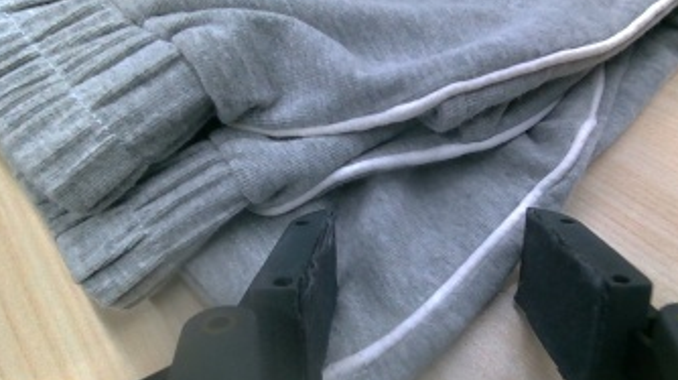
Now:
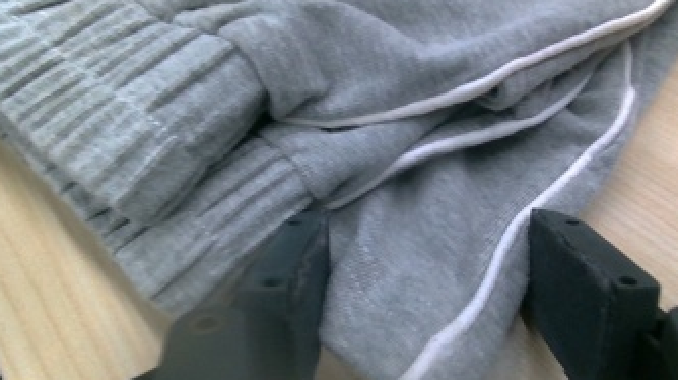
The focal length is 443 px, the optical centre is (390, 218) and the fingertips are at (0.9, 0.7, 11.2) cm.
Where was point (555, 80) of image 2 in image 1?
[508, 106]
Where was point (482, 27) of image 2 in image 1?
[439, 48]
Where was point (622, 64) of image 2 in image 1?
[590, 93]
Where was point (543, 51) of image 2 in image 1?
[485, 77]
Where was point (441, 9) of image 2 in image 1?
[399, 28]
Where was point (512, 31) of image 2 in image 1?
[454, 55]
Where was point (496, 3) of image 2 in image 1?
[457, 25]
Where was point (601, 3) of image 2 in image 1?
[555, 32]
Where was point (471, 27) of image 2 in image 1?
[429, 48]
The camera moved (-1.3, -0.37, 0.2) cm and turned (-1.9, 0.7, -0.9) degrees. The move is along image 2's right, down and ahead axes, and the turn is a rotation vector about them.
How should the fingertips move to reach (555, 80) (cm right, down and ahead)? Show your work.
In image 1: (508, 106)
Lens distortion: small
Corrected for the turn = (508, 106) rotated by (1.9, -0.7, 0.9) degrees = (505, 92)
Shift in x = 505 - 555 = -50 px
Pixels from centre = 505 - 390 = 115 px
Depth = (focal length · move right - pixels from centre · move ahead) / shift = (443 · (-1.3) - 115 · 0.2) / (-50) = (-575.9 - 23) / (-50) = -598.9 / (-50) = 12.0 cm
Right of the camera = (x - centre x) · depth / focal length = (555 - 390) · 12.0 / 443 = 4.5 cm
Down from the camera = (y - centre y) · depth / focal length = (80 - 218) · 12.0 / 443 = -3.7 cm
Offset = (right, down, depth) - fingertips = (4.5, -3.7, 12.0) - (0.9, 0.7, 11.2) = (3.6, -4.4, 0.8) cm
Between the fingers? no
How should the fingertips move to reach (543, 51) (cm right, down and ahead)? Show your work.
In image 1: (485, 77)
Lens distortion: small
Corrected for the turn = (485, 77) rotated by (1.9, -0.7, 0.9) degrees = (483, 63)
Shift in x = 483 - 543 = -60 px
Pixels from centre = 483 - 390 = 93 px
Depth = (focal length · move right - pixels from centre · move ahead) / shift = (443 · (-1.3) - 93 · 0.2) / (-60) = (-575.9 - 18.6) / (-60) = -594.5 / (-60) = 9.9 cm
Right of the camera = (x - centre x) · depth / focal length = (543 - 390) · 9.9 / 443 = 3.4 cm
Down from the camera = (y - centre y) · depth / focal length = (51 - 218) · 9.9 / 443 = -3.7 cm
Offset = (right, down, depth) - fingertips = (3.4, -3.7, 9.9) - (0.9, 0.7, 11.2) = (2.5, -4.4, -1.3) cm
Between the fingers? no
